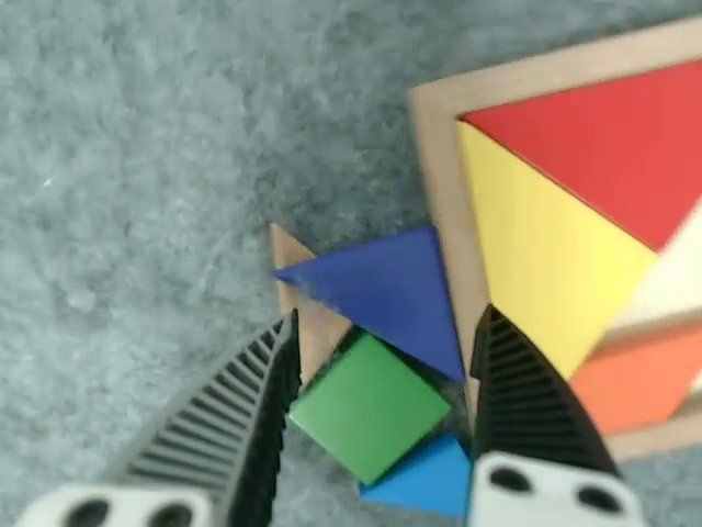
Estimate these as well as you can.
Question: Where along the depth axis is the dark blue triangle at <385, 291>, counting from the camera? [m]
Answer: ~0.140 meters

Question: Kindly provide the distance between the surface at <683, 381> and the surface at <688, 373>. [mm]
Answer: ~3 millimeters

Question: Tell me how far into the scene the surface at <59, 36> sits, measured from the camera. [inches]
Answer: ~5.3 inches

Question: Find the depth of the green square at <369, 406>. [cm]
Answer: ~14.5 centimeters

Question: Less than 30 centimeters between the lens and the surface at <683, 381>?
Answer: yes

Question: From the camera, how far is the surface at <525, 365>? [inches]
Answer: ~4.0 inches

